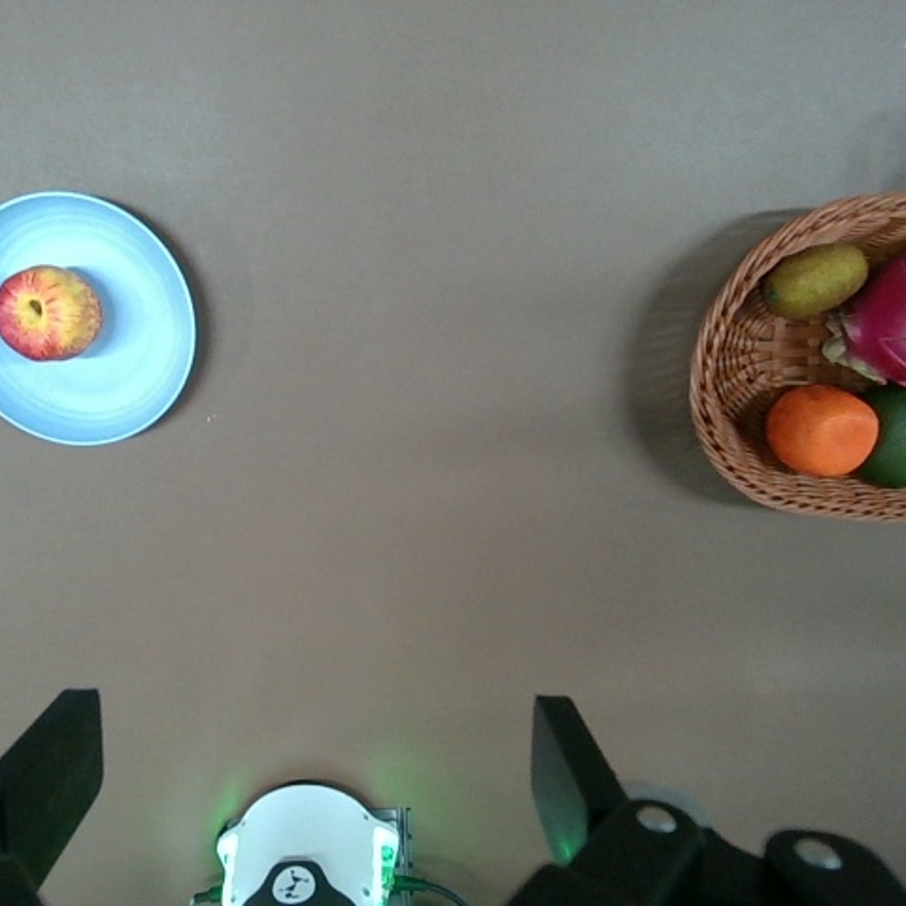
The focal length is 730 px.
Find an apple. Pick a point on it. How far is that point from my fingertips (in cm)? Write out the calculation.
Where the fingertips would meet: pixel (318, 737), depth ≈ 16.4 cm
Apple: pixel (48, 312), depth ≈ 53.4 cm
Forward = object depth − fingertip depth = 53.4 − 16.4 = 37.0 cm
Right of the fingertips ≈ -22.2 cm
Down from the fingertips ≈ -17.1 cm
Total distance = √(forward² + right² + down²) = √(37.0² + (-22.2)² + (-17.1)²) = 46.4 cm
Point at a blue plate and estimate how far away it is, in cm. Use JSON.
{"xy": [116, 369], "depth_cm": 60.3}
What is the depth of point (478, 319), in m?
0.599
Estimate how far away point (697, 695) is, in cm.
71.3
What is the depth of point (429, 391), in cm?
61.8
